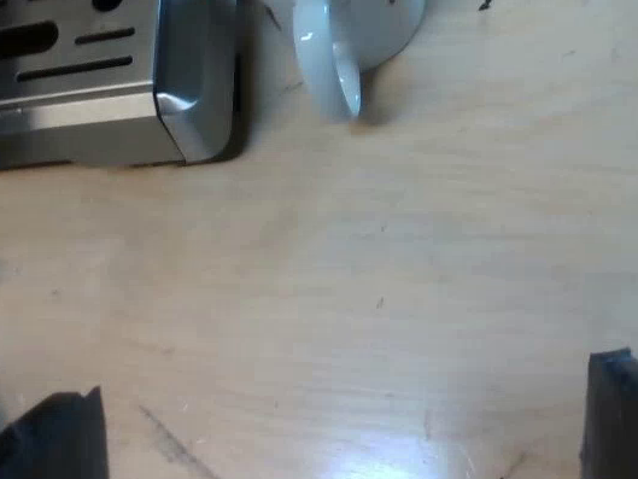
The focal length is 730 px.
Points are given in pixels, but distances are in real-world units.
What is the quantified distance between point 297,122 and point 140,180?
3.69 inches

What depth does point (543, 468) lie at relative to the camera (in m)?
0.312

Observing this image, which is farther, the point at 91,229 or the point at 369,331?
the point at 91,229

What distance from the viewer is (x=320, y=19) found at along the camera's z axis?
30.8cm

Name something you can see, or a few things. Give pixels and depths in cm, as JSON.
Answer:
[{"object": "mug", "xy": [373, 11], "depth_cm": 34.6}]

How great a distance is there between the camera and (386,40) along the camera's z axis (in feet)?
1.215

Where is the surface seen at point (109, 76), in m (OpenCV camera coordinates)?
(-0.101, -0.078, 0.358)

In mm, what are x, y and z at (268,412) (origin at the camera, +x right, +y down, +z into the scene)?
(-24, 83, 354)

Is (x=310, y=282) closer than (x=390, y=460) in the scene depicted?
No

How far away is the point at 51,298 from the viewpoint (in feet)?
1.330

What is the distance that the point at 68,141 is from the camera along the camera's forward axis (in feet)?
1.255

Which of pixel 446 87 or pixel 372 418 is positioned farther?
pixel 446 87

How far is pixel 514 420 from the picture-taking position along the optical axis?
321 mm

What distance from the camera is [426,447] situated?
0.328 m

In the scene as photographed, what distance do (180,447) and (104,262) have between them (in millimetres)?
110

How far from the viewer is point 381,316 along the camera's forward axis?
13.78 inches

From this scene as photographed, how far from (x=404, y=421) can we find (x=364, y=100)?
0.537 ft

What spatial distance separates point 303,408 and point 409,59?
0.185 m
